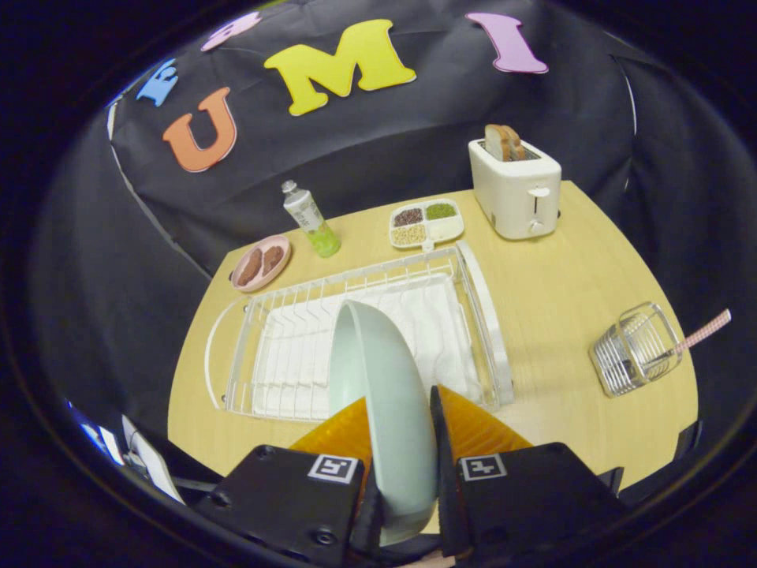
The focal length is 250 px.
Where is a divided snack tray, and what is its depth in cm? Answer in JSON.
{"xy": [426, 222], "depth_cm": 57.0}
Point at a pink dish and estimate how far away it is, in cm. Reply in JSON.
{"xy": [261, 261], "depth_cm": 62.6}
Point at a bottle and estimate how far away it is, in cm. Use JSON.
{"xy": [311, 218], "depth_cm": 48.7}
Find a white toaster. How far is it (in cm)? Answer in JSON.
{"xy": [516, 189], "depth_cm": 36.5}
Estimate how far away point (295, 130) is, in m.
0.50
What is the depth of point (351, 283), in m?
0.48
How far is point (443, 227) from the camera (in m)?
0.55
